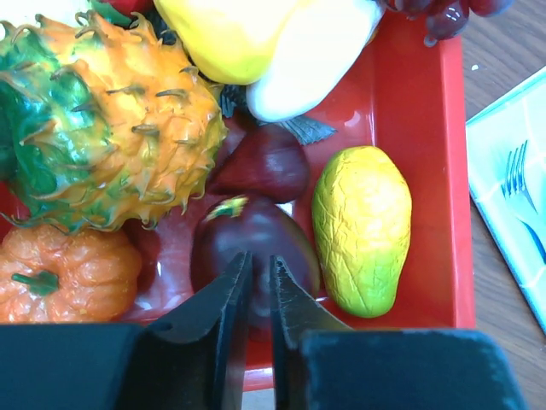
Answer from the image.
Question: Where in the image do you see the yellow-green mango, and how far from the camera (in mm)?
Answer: (362,226), 193 millimeters

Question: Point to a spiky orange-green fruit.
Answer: (111,120)

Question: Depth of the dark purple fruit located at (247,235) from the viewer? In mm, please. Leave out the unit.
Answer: 153

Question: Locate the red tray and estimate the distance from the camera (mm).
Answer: (418,128), 209 millimeters

